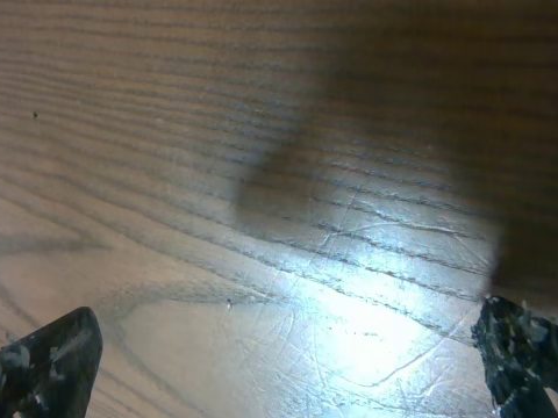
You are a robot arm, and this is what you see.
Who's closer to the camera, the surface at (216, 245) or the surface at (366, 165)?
The surface at (366, 165).

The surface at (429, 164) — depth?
98 millimeters.

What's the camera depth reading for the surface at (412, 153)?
99 millimeters.

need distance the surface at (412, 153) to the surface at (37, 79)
144 millimeters.

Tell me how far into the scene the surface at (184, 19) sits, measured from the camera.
114 millimeters.

